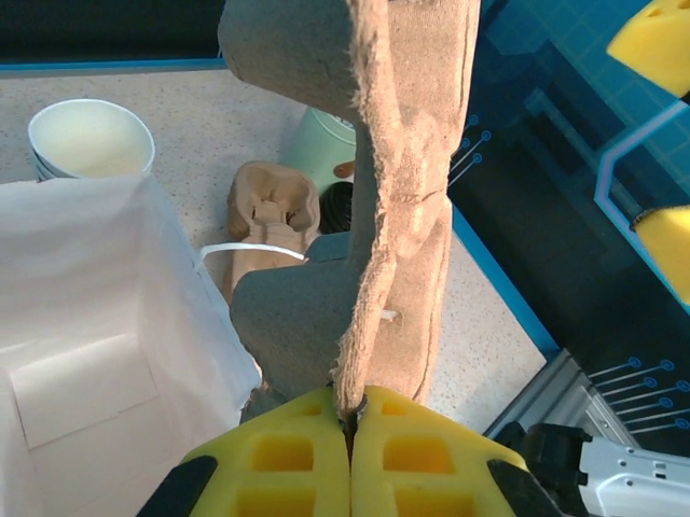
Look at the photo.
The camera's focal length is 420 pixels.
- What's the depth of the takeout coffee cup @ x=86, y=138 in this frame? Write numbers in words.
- three hundred fifty-two millimetres
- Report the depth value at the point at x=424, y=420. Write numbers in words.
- seventy-three millimetres
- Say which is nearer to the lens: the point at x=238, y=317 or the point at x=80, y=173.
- the point at x=238, y=317
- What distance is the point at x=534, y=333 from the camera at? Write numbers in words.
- seven hundred forty-three millimetres
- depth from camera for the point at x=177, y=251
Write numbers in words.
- two hundred forty-five millimetres
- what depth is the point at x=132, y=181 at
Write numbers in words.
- two hundred thirty-six millimetres
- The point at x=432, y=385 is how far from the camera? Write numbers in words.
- five hundred eighty-one millimetres
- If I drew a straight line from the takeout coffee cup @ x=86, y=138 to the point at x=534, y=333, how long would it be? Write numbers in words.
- seven hundred nineteen millimetres
